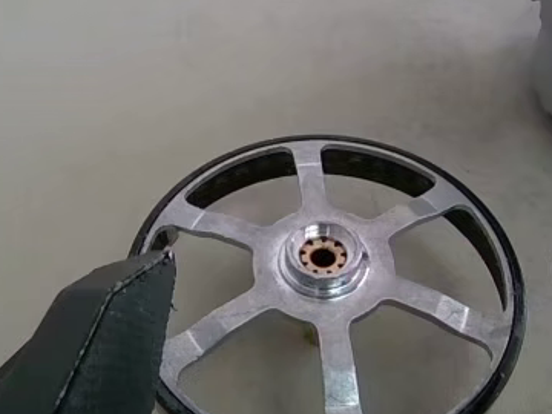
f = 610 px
Of the two, the spoked rotor located at (328, 305) and the spot at pixel (551, 132), which one is farther back? Use a full sentence.
=> Between the spot at pixel (551, 132) and the spoked rotor located at (328, 305), the one that lies farther from the camera is the spot at pixel (551, 132).
Which is nearer to us in this shot, the spot at pixel (512, 365) or the spot at pixel (385, 92)? Use a full sentence.
=> Between the spot at pixel (512, 365) and the spot at pixel (385, 92), the one that comes first in depth is the spot at pixel (512, 365).
I need to know: is the spot at pixel (453, 183) nearer the camera than the spot at pixel (259, 62) is? Return a boolean.
=> true
Please report the distance between the lens and the spot at pixel (298, 261). No need to be exact. Use a full sentence.
=> The depth of the spot at pixel (298, 261) is 5 inches.
Report the depth value at the spot at pixel (476, 124). No need to be exact. Use a full sentence.
=> The camera sees the spot at pixel (476, 124) at a depth of 8 inches.
